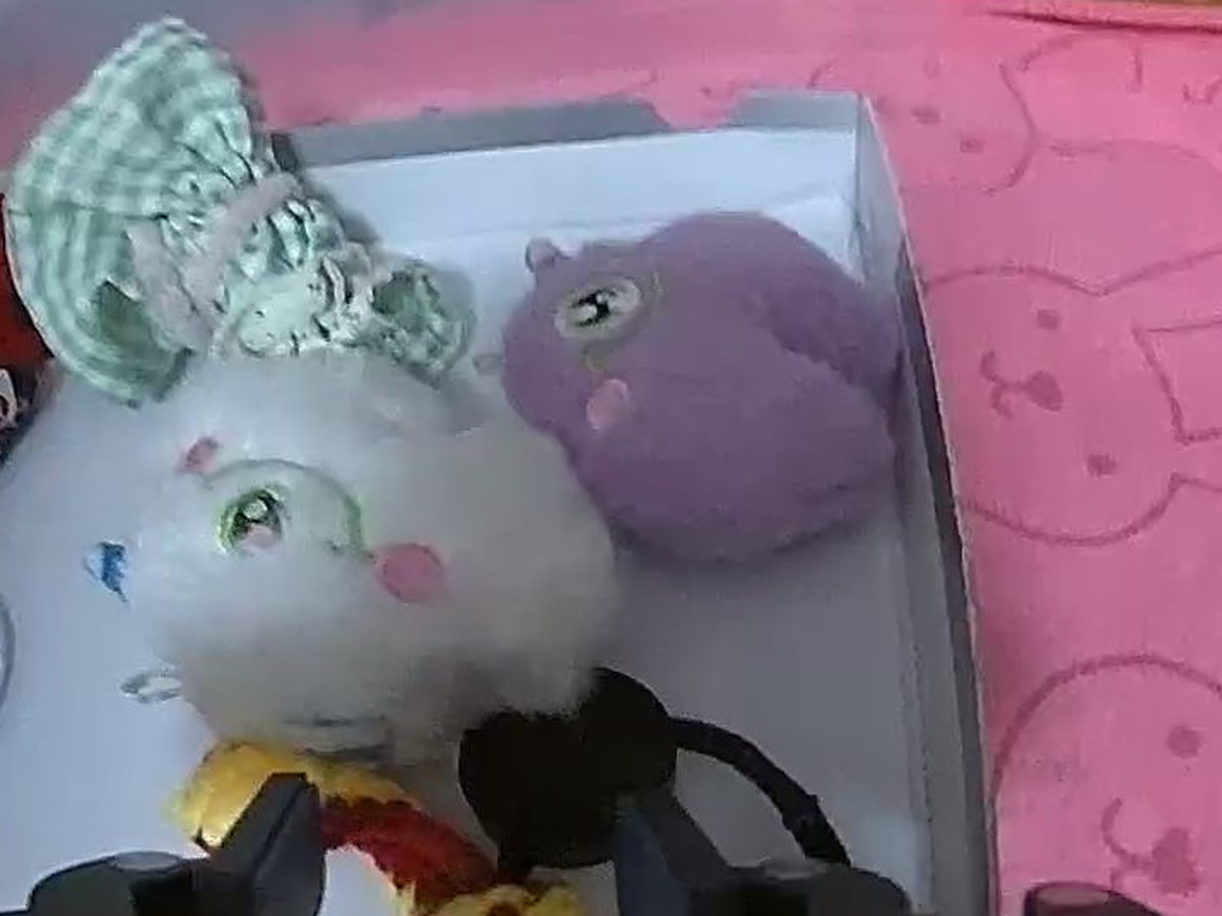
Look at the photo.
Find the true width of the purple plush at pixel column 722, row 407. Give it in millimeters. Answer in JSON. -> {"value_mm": 68}
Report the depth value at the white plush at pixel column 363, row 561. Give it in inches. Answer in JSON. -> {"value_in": 7.2}
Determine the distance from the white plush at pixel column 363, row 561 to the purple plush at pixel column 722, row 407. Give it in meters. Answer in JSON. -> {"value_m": 0.062}
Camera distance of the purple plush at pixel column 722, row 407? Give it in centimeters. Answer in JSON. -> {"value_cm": 20.1}
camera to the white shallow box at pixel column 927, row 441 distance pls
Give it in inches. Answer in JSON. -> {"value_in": 7.8}
